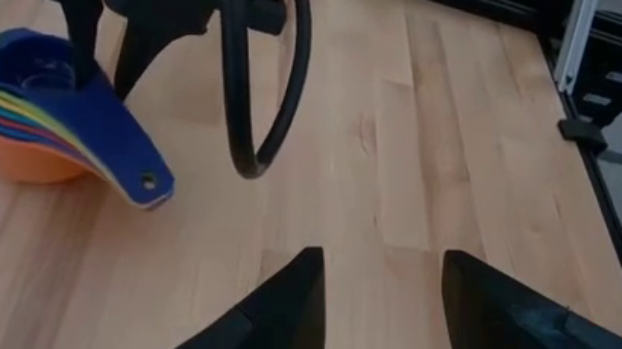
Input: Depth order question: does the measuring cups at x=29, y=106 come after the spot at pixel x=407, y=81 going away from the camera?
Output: no
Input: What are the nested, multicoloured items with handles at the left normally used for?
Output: Measuring out ingredients
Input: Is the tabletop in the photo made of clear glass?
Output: No, the tabletop has a light wood surface.
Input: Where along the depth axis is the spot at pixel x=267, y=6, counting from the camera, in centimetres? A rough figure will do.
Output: 31 cm from the camera.
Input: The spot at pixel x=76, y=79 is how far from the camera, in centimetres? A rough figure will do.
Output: Approximately 30 cm.
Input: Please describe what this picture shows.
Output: A stack of colourful measuring cups is held by a black gripper above a light wooden tabletop, with two dark gripper fingers visible at the bottom edge.
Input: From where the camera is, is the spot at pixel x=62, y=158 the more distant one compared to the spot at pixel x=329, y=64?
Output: no
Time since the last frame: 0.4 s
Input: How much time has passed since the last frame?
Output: 0.4 s
